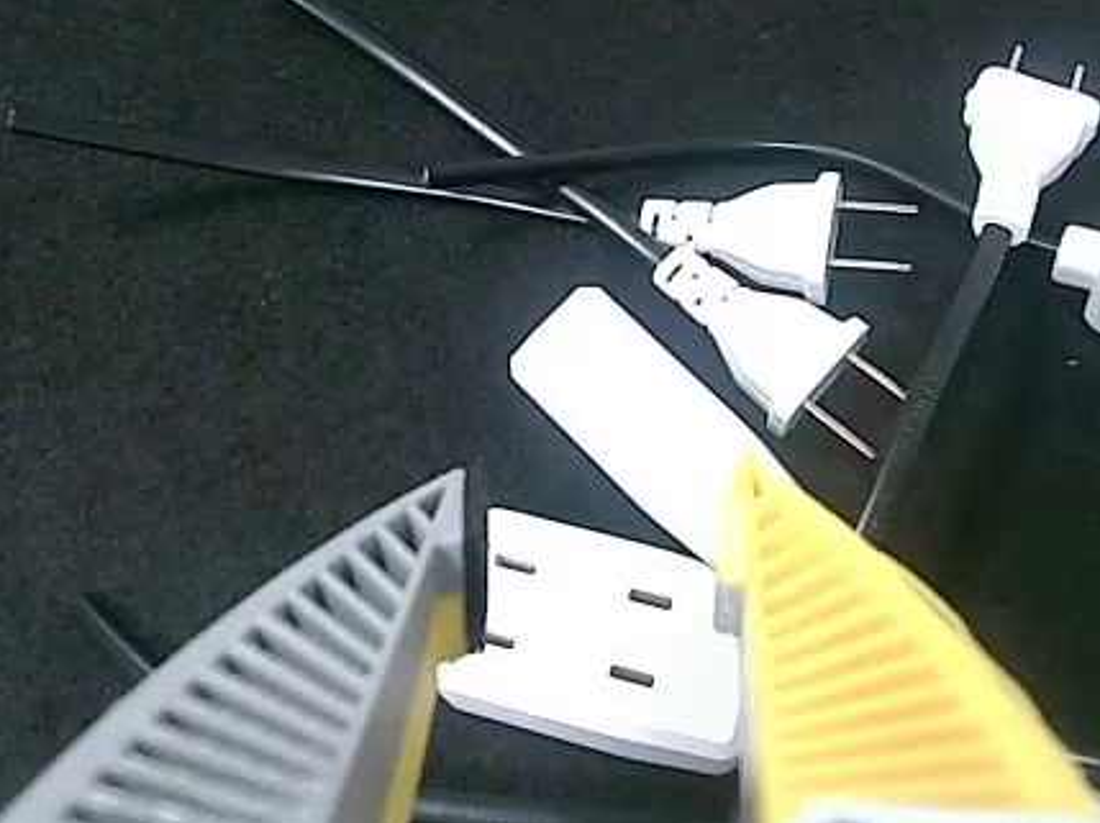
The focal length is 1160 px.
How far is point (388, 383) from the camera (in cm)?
22.3
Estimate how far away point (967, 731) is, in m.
0.091
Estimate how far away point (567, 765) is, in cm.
18.9
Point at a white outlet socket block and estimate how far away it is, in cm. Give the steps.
Pixel: (606, 657)
Opposite edges: (579, 745), (635, 542)
Size in pixels = sqrt((635 - 579)^2 + (745 - 542)^2) = 211 px
True size: about 3.2 cm
Depth = focal length * true size / size in pixels = 1160 * 3.2 / 211 = 17.6 cm
